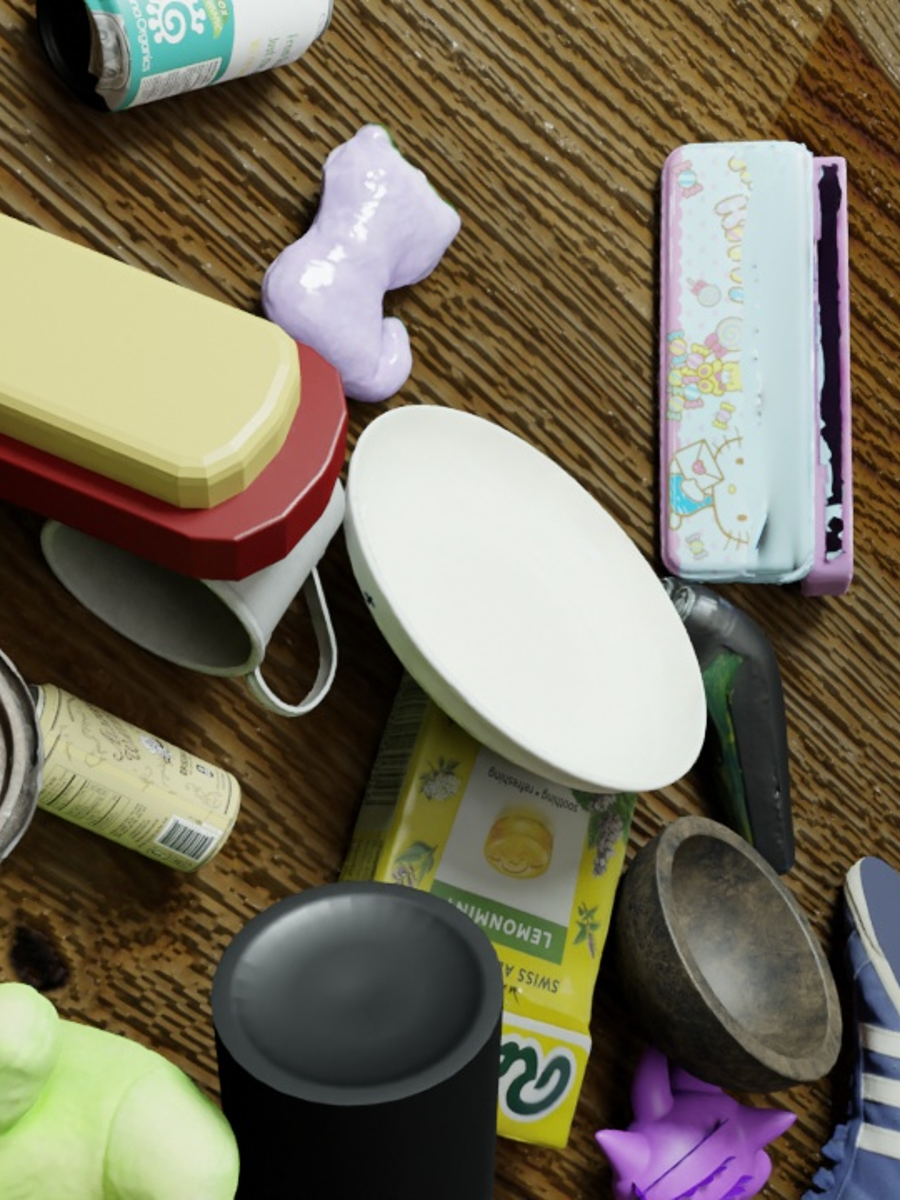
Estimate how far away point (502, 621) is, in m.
0.59
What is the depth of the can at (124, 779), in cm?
52.3
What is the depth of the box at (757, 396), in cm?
75.2
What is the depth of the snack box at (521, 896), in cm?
61.1
